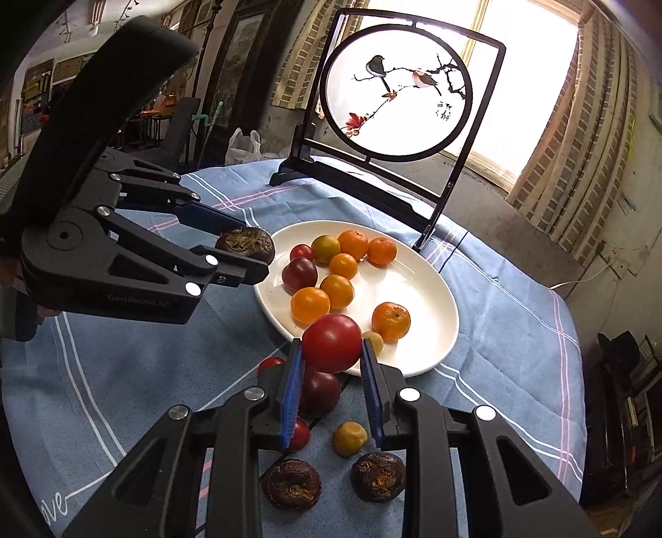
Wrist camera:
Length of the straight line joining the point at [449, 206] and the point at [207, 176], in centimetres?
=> I get 98.6 cm.
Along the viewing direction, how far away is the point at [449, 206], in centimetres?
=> The camera is 103.4 cm from the point at [449, 206].
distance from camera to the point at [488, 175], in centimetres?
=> It's about 86.1 cm away.
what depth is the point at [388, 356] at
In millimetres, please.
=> Roughly 253 mm.
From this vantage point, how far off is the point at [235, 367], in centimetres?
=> Maybe 20.7 cm.
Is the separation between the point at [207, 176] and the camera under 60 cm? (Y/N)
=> Y
